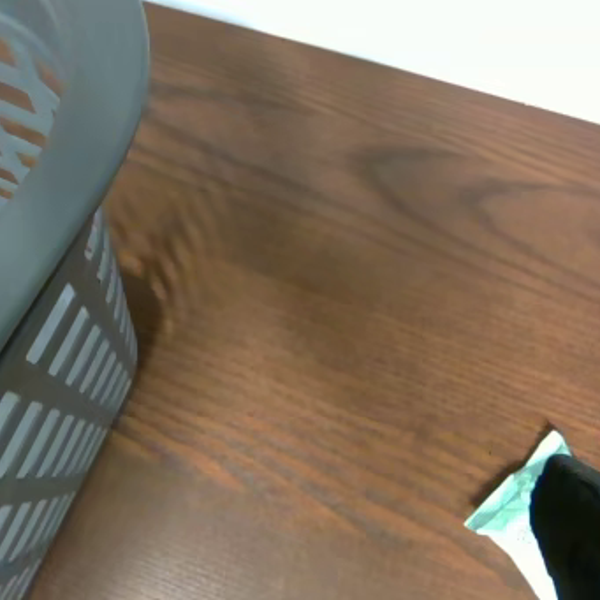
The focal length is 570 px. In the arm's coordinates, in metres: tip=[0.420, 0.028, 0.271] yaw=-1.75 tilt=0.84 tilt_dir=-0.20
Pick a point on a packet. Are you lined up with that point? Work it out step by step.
Packet: pixel (497, 521)
Going straight down, the gripper lands at: (240, 507)
Gap right in the picture ~ 0.160 m
Gap up in the picture ~ -0.008 m
Picture right, in the arm's axes = (cos(yaw), sin(yaw)) = (cos(-1.75), sin(-1.75)) = (-0.178, -0.984)
Picture up, in the arm's axes = (-sin(yaw), cos(yaw)) = (0.984, -0.178)
Move = gap right * picture right + gap up * picture up = 0.160 * (-0.178, -0.984) + (-0.008) * (0.984, -0.178) = (-0.036, -0.156) m
New position = tip + move = (0.420, 0.028) + (-0.036, -0.156) = (0.384, -0.128) m
Distance to move = sqrt((-0.036)**2 + (-0.156)**2) = 0.160 m
Lined up (within 0.02 m)? 0.160 >= 0.02, so no
